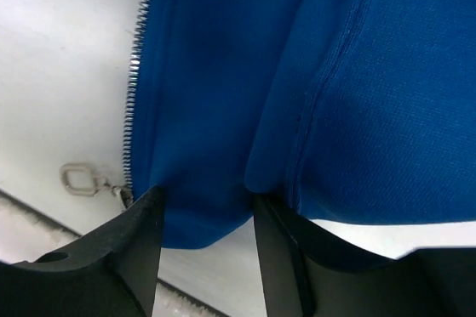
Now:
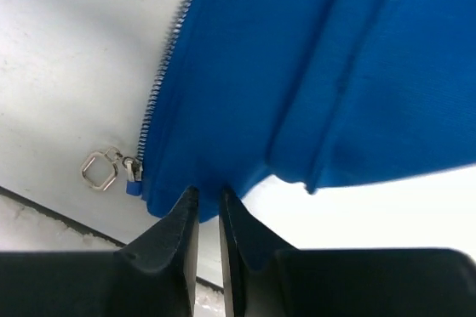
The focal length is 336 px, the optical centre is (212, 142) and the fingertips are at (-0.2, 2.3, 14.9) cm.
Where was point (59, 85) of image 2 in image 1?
[24, 85]
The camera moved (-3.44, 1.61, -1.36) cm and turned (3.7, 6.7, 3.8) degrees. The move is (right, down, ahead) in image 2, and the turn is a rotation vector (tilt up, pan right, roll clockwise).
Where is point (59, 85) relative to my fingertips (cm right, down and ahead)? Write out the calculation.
Match in image 1: (24, 85)
Lens distortion: small
Without the rotation = (24, 85) rotated by (-3.7, -6.7, -3.8) degrees = (-33, 118)
Parallax in x = -33 - 59 = -92 px
Pixels from centre = -33 - 212 = -245 px
Depth = (focal length × move right - pixels from centre × move ahead) / parallax = (336 × (-3.44) - (-245) × (-1.36)) / (-92) = (-1155.84 - 333.2) / (-92) = -1489.04 / (-92) = 16.2 cm
Right of the camera = (x - centre x) × depth / focal length = (59 - 212) × 16.2 / 336 = -7.4 cm
Down from the camera = (y - centre y) × depth / focal length = (85 - 142) × 16.2 / 336 = -2.7 cm
Offset = (right, down, depth) - fingertips = (-7.4, -2.7, 16.2) - (-0.2, 2.3, 14.9) = (-7.2, -5.0, 1.3) cm
Between the fingers? no
